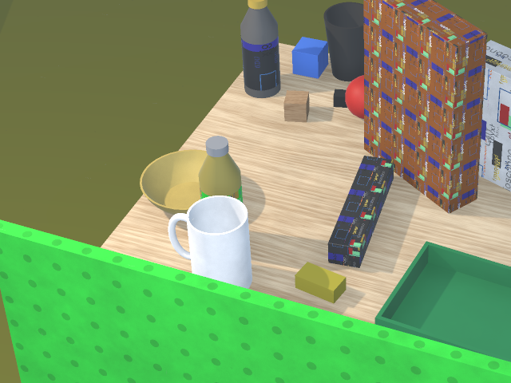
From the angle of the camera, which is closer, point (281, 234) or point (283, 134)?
point (281, 234)

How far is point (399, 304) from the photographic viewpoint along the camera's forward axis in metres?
1.85

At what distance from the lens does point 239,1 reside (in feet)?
13.44

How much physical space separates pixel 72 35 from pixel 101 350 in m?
2.35

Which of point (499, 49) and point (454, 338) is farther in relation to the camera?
point (499, 49)

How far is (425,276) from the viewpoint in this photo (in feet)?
6.22

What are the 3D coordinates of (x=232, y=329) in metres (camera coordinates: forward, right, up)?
(1.631, -0.026, -0.160)

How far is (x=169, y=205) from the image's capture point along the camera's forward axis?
203.9cm

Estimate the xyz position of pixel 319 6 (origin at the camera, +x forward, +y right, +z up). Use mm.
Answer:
(4051, 184, 530)

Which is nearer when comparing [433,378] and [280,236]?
[433,378]

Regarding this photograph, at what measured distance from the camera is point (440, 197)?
2.00 m

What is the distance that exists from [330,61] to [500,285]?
1.811 feet

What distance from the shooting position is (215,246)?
1.83 m

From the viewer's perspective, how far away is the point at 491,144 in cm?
201.0

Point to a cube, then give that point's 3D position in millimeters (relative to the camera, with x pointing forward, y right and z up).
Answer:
(296, 106), at (2170, 63, 131)

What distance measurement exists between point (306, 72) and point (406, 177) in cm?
31.4

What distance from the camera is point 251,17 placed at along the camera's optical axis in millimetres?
2166

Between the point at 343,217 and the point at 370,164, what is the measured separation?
0.12 metres
